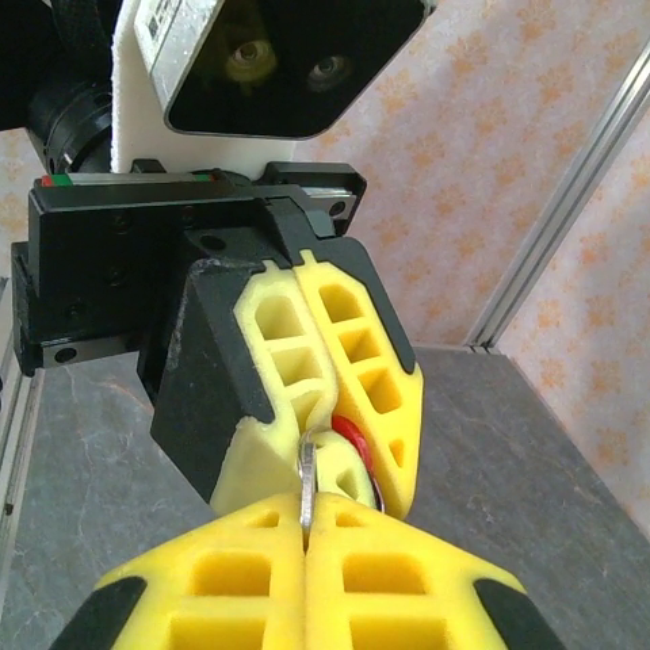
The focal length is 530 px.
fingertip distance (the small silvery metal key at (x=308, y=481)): 1.0cm
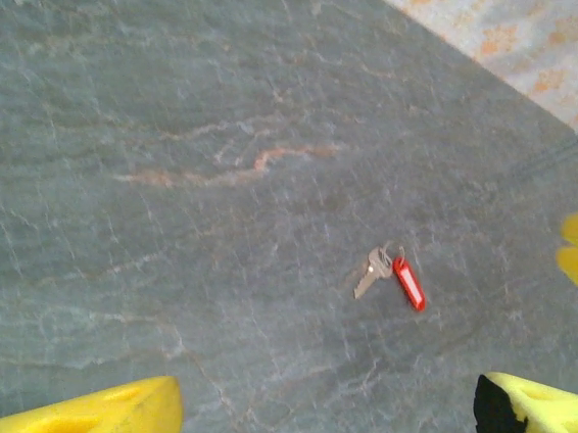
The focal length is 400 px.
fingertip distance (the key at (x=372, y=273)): 22.7cm
